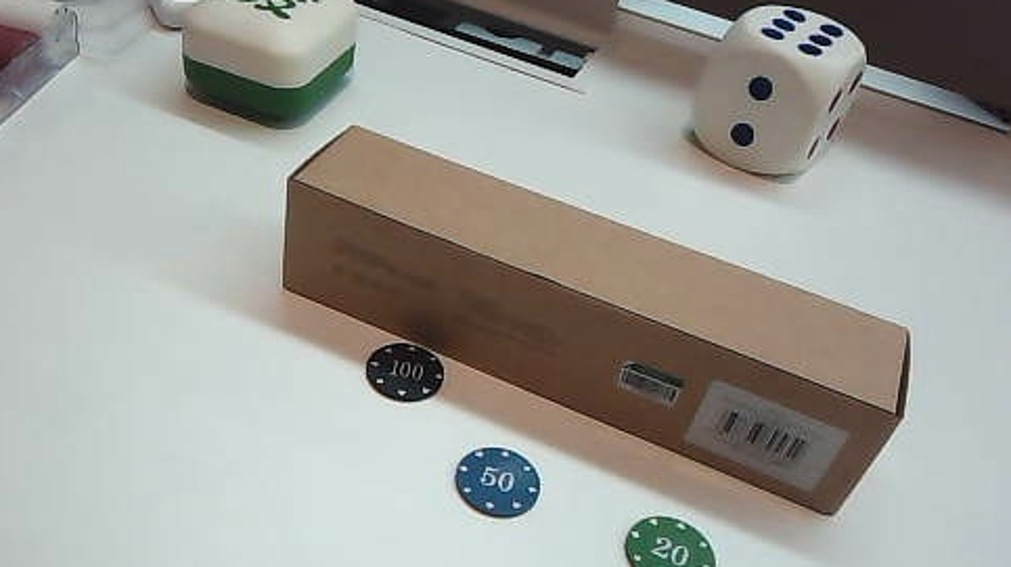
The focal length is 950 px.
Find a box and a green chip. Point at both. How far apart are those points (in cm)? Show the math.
Box: at (731, 367), depth ≈ 41.3 cm
Green chip: at (670, 555), depth ≈ 41.0 cm
Difference in the image plane ≈ 8.6 cm
Depth difference = 41.3 - 41.0 = 0.3 cm
Total distance = √(difference in the image plane² + depth difference²) = √(8.6² + 0.3²) = 8.6 cm
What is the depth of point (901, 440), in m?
0.481
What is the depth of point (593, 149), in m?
0.636
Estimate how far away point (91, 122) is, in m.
0.586
